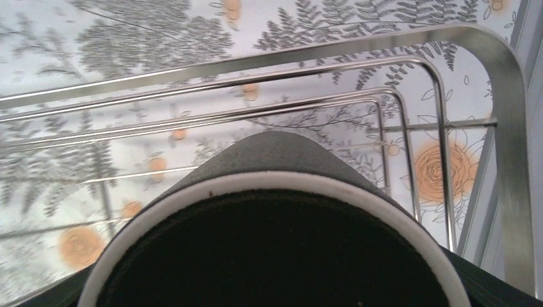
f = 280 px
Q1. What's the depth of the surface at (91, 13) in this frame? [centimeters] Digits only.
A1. 20.7

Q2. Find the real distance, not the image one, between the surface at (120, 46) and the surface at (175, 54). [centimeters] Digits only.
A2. 4.4

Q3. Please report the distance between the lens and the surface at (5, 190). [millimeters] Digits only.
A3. 227

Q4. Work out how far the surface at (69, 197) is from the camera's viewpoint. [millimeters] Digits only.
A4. 223

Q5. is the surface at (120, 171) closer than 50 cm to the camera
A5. Yes

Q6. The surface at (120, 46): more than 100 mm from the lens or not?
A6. Yes

